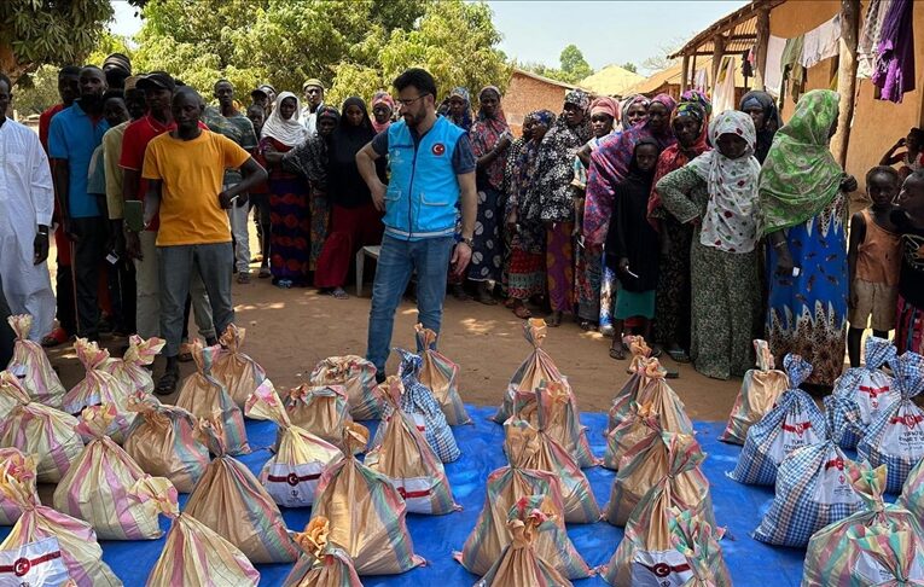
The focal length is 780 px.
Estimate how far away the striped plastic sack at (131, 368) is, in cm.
385.5
